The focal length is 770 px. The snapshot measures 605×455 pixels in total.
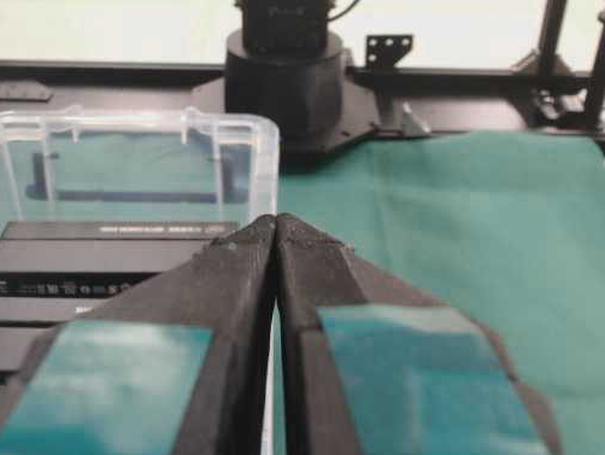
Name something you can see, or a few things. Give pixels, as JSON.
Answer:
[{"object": "boxes", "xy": [97, 261]}]

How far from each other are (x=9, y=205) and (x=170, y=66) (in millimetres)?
430

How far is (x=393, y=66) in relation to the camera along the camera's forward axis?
89.3cm

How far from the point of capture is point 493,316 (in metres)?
0.13

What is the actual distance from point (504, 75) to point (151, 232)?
553 mm

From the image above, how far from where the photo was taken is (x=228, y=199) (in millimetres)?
530

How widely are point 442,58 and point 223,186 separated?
198.3 cm

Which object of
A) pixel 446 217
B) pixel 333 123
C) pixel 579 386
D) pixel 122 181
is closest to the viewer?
pixel 579 386

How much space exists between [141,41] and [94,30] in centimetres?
19.1

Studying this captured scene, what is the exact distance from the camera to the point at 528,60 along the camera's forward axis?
2.928 ft

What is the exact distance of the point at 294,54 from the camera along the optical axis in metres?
0.73

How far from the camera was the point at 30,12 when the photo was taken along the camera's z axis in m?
2.60

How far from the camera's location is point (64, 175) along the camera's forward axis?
50.2 centimetres

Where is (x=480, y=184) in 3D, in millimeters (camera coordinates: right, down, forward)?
(168, -41, 736)

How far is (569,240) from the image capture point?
2.237 ft

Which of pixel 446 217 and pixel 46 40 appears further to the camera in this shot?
pixel 46 40

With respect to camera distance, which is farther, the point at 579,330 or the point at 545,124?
the point at 545,124

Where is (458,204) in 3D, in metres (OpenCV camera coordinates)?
(0.143, -0.021, 0.714)
